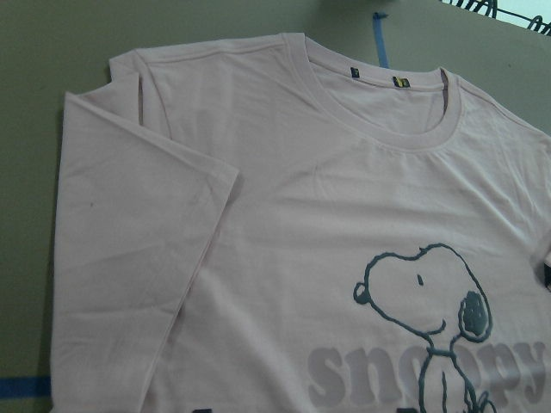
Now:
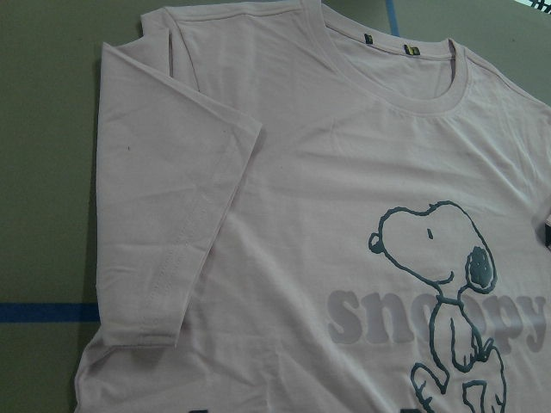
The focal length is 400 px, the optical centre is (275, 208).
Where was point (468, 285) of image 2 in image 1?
[461, 334]
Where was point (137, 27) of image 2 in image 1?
[105, 72]
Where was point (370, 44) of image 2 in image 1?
[357, 78]
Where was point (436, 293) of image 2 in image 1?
[427, 345]
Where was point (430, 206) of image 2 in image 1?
[421, 249]
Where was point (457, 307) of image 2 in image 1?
[449, 359]
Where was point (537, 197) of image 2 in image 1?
[536, 233]
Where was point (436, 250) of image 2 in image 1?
[427, 298]
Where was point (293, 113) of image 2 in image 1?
[272, 155]
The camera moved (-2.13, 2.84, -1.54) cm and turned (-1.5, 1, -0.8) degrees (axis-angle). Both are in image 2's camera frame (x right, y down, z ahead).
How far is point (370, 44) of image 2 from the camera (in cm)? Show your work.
In image 1: (357, 78)
Lens distortion: small
With the camera's turn undone = (357, 78) rotated by (1.5, -1, 0.8) degrees = (352, 68)
Disparity in y = 68 − 44 = 24 px
Pixels from centre = 68 − 208 = -140 px
Depth = (focal length × move down − pixels from centre × move ahead) ÷ disparity = (400 × 2.84 − (-140) × (-1.54)) ÷ 24 = (1136 − 215.6) ÷ 24 = 920.4 ÷ 24 = 38.4 cm
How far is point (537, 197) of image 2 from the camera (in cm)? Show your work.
In image 1: (536, 233)
Lens distortion: small
With the camera's turn undone = (536, 233) rotated by (1.5, -1, 0.8) degrees = (526, 226)
Disparity in y = 226 − 197 = 29 px
Pixels from centre = 226 − 208 = 18 px
Depth = (focal length × move down − pixels from centre × move ahead) ÷ disparity = (400 × 2.84 − 18 × (-1.54)) ÷ 29 = (1136 − (-27.72)) ÷ 29 = 1163.72 ÷ 29 = 40.1 cm
